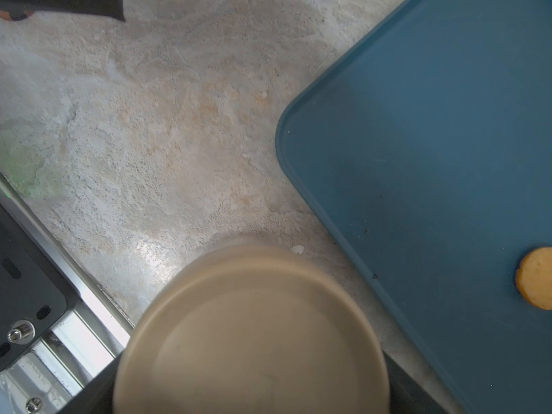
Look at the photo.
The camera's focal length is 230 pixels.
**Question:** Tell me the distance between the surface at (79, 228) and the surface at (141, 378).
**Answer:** About 15.0 centimetres, straight-line.

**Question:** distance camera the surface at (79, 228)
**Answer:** I'd estimate 15.9 centimetres.

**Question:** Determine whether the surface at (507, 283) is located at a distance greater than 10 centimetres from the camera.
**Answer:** yes

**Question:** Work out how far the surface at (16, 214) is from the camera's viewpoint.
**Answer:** The depth is 15.1 centimetres.

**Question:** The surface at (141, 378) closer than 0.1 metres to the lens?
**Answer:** yes

